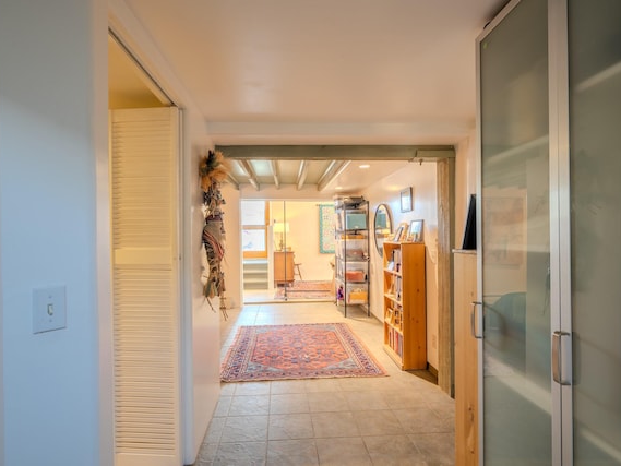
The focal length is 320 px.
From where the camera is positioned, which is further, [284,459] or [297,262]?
[297,262]

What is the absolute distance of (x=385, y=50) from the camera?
1517 mm

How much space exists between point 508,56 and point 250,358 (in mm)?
3428

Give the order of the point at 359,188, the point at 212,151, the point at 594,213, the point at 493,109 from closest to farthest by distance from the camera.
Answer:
the point at 594,213
the point at 493,109
the point at 212,151
the point at 359,188

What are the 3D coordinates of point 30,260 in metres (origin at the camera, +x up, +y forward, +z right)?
(-0.07, 0.85, -0.77)

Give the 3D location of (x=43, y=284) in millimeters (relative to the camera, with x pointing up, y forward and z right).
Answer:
(-141, 859, -737)

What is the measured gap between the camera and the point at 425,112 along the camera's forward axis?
236 centimetres

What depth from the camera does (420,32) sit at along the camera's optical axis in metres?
1.38

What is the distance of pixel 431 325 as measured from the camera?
3261mm

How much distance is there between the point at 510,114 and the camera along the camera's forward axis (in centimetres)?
124

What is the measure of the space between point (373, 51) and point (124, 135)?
1.46 meters

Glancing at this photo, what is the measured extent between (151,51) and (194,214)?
95cm

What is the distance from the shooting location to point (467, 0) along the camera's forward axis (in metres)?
1.21

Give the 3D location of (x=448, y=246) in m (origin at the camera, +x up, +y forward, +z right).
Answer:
(-0.12, 2.90, 1.22)

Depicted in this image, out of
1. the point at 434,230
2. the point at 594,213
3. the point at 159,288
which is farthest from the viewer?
the point at 434,230

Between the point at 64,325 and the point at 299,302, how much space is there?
566cm

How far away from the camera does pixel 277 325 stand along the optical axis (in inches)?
190

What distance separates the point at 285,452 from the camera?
2072mm

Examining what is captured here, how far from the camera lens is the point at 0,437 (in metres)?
0.83

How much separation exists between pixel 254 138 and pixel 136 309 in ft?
4.88

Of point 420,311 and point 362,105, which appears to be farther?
point 420,311

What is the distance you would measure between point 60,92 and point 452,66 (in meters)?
1.72

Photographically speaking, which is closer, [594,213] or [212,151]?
[594,213]
